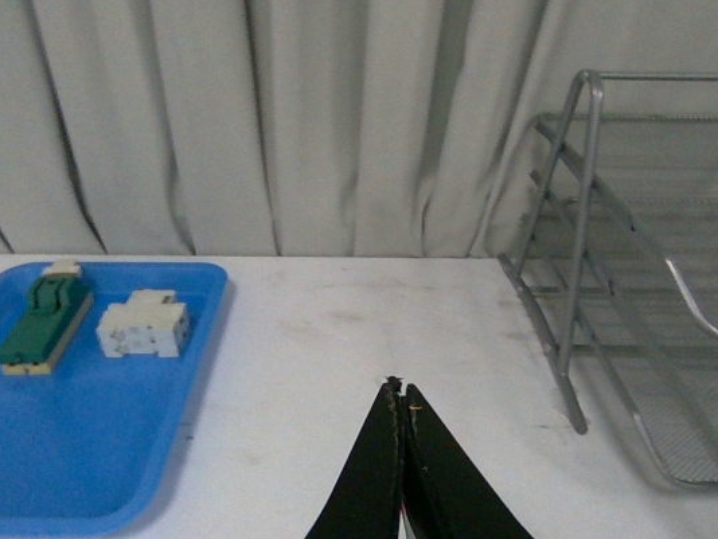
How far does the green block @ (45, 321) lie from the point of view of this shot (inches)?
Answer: 20 inches
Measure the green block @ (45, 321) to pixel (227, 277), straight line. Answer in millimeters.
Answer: 183 millimeters
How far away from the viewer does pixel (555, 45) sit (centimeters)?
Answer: 52 centimeters
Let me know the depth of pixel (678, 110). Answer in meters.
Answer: 0.56 meters
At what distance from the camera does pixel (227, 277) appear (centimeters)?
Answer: 58 centimeters
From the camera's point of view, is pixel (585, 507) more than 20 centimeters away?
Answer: yes
